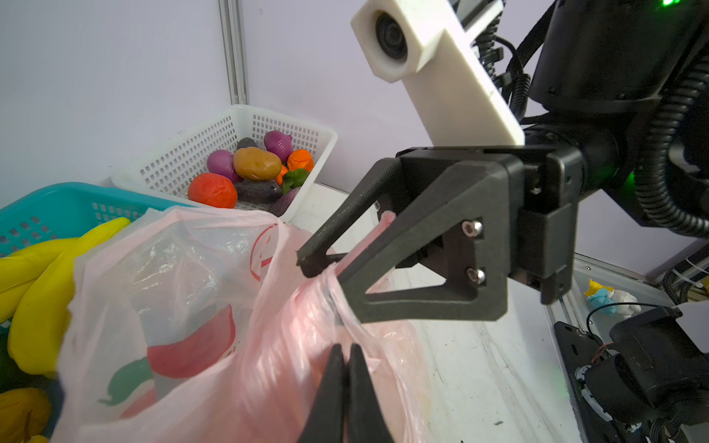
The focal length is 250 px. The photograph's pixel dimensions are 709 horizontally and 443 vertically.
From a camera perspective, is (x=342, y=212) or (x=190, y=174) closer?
(x=342, y=212)

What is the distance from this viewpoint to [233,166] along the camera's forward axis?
0.490 m

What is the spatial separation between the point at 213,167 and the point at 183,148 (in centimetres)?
5.6

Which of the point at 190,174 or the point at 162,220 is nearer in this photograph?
the point at 162,220

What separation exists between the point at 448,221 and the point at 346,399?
0.218ft

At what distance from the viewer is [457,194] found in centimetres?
9.4

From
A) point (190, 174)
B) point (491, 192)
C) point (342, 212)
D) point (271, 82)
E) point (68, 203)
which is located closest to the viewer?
point (491, 192)

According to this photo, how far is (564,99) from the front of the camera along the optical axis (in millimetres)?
131

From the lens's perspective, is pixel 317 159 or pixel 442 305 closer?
pixel 442 305

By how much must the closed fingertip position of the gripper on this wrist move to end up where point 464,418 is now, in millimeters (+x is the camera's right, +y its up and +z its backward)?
(142, -177, -208)

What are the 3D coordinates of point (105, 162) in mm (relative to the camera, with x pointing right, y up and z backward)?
(-375, 80, -384)

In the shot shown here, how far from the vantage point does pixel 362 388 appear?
70 mm

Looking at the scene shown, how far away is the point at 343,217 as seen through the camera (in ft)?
0.444

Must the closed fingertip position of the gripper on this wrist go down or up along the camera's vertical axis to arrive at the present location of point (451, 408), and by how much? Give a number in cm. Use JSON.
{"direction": "down", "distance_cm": 16.9}

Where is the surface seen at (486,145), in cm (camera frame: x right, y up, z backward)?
(6.7, 3.3, -12.0)

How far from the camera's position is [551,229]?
0.320 ft

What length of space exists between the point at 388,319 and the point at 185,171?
0.493 m

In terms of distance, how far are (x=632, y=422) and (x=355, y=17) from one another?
50.9 centimetres

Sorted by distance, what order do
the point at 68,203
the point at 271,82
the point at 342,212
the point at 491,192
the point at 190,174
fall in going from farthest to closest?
the point at 271,82
the point at 190,174
the point at 68,203
the point at 342,212
the point at 491,192

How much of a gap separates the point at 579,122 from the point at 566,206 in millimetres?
68

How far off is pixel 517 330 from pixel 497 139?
16.12 inches

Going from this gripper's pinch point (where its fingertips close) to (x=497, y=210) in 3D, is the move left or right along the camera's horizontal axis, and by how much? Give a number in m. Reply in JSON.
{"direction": "right", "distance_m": 0.059}

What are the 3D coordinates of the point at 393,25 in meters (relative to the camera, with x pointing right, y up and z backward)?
(0.019, 0.075, -0.103)

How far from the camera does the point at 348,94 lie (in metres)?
0.534

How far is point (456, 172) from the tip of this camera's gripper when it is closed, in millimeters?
82

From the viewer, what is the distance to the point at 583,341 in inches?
15.74

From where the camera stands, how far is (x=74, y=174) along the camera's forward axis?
351 mm
